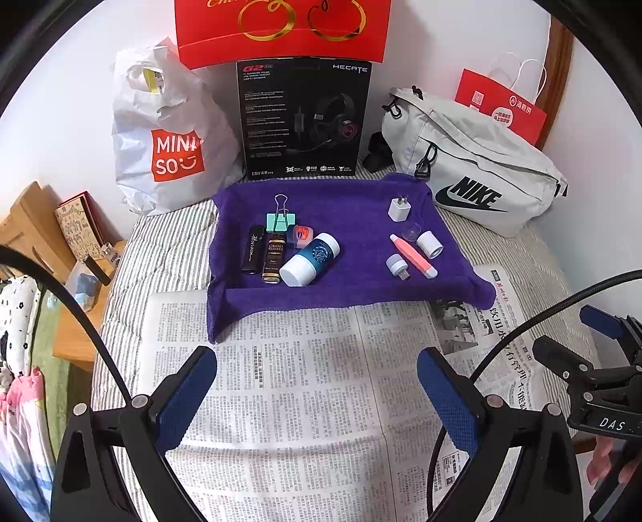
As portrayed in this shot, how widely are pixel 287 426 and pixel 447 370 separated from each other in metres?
0.185

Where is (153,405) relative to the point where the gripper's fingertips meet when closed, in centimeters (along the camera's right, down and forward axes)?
(-5.4, 0.7, -7.0)

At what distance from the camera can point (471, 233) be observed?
1.267 ft

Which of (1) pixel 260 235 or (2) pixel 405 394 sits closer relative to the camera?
(2) pixel 405 394

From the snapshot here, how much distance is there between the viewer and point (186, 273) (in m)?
0.311

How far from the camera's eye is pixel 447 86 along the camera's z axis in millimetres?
365

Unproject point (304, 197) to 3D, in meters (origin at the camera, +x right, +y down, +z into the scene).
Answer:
(-0.020, -0.133, 0.387)

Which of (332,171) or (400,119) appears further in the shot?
(332,171)

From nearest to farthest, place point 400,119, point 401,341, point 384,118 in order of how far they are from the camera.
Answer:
point 401,341, point 400,119, point 384,118

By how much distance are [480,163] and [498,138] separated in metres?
0.088

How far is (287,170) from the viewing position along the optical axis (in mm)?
426

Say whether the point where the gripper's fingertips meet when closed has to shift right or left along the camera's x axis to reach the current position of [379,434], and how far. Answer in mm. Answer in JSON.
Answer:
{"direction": "right", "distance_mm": 63}

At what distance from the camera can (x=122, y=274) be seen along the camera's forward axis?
0.303 m

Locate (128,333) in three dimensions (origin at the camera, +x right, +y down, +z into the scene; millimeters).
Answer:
(-251, 73, 251)

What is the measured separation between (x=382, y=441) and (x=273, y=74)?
1.612 ft

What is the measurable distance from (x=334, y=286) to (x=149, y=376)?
24.2cm

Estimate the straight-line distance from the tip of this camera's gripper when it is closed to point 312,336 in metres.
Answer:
0.143

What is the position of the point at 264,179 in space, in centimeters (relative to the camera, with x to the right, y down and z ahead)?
(-10.0, -18.9, 43.5)

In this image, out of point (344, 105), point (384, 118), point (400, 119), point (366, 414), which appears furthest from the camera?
point (384, 118)

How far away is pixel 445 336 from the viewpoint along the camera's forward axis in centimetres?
27.3

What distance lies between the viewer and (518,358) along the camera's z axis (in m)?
0.245

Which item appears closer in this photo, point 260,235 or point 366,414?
point 366,414

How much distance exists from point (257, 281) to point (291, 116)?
0.898 feet

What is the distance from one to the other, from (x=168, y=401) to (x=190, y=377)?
0.017 m

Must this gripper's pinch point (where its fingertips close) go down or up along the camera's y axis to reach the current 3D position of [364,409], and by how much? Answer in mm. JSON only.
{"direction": "down", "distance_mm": 98}

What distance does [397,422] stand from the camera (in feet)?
0.699

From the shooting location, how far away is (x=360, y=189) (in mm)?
388
